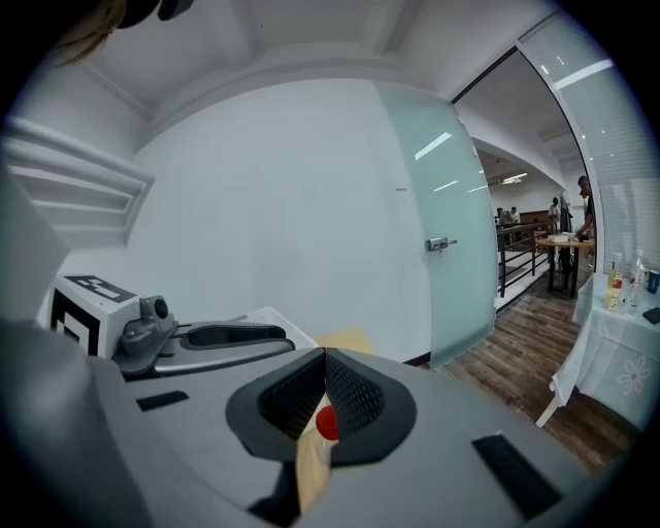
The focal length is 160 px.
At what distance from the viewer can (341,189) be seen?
2.983ft

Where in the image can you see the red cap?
[327, 423]

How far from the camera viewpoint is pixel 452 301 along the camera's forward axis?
951 mm

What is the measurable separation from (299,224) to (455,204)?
1.119m

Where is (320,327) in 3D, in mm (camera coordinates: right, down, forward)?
(-53, 389, 1000)

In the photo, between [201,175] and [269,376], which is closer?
[269,376]

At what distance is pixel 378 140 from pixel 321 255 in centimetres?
91.9

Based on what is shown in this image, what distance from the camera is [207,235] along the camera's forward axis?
2.805 feet

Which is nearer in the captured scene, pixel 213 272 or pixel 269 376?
pixel 269 376

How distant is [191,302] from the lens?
892mm

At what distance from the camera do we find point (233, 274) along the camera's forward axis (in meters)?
0.906

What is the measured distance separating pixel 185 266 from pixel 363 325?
131.8 cm

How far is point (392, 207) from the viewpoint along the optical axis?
0.953m

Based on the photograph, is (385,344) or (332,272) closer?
(332,272)

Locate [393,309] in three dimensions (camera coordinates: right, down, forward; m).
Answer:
(0.464, 0.290, 1.039)

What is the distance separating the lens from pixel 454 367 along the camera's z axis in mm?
940

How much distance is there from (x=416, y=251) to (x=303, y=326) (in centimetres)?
93.1

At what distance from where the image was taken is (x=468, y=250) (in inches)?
36.79
